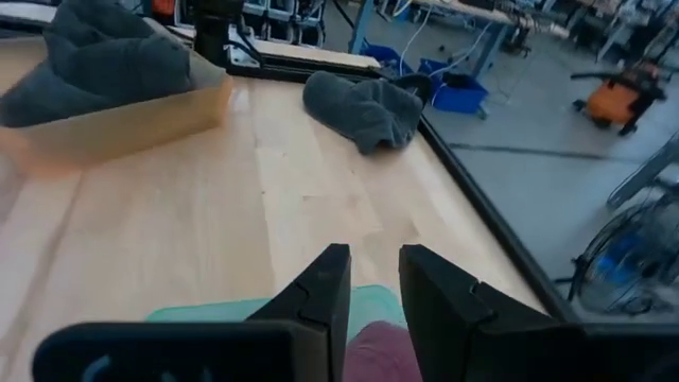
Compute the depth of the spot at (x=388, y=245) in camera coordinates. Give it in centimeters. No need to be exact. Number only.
40

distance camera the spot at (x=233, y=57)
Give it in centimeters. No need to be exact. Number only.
60

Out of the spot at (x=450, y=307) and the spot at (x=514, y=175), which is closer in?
spot at (x=450, y=307)

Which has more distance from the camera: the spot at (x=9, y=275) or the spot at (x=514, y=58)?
spot at (x=514, y=58)

